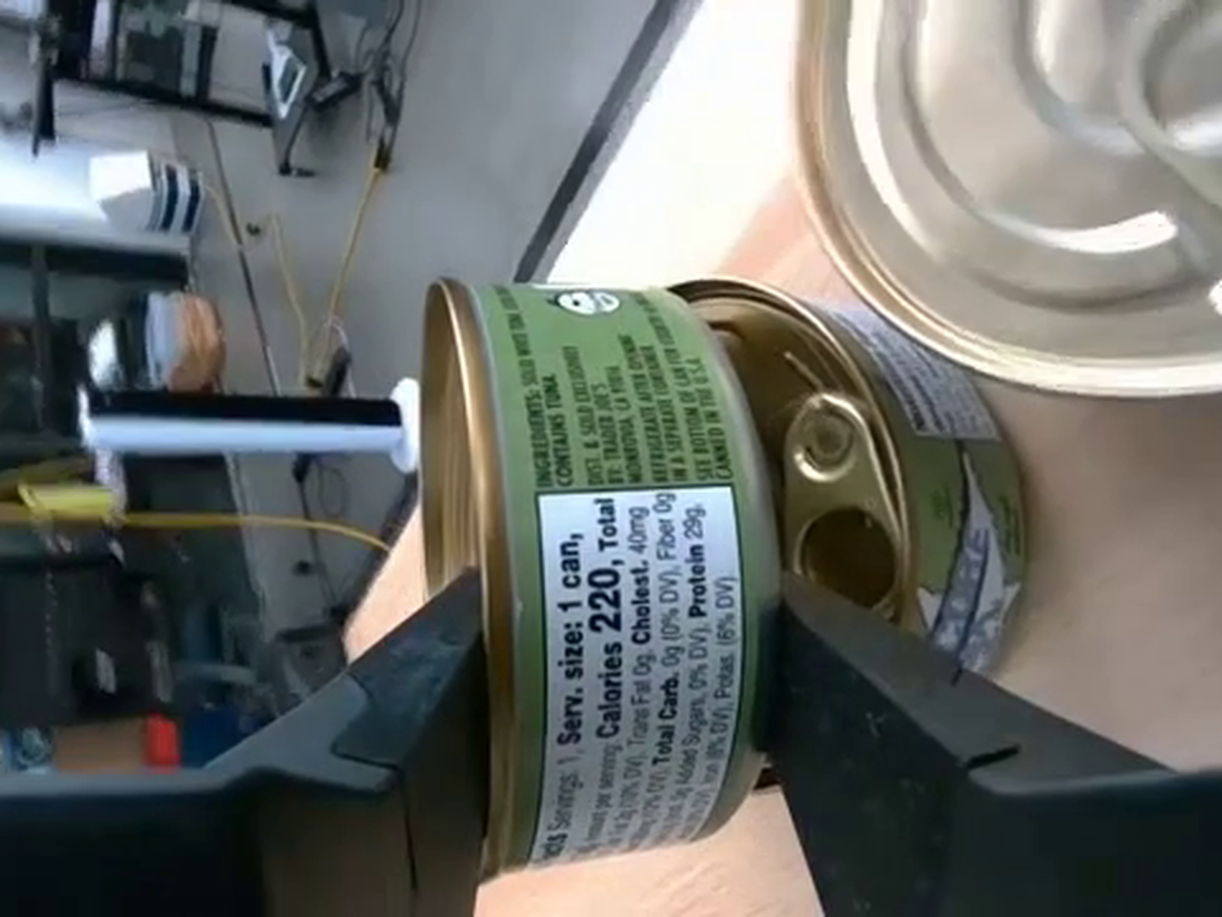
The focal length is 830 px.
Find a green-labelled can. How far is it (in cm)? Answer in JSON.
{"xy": [594, 469], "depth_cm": 8.9}
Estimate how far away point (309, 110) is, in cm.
315.4
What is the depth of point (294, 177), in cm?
346.5
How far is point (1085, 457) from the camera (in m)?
0.13
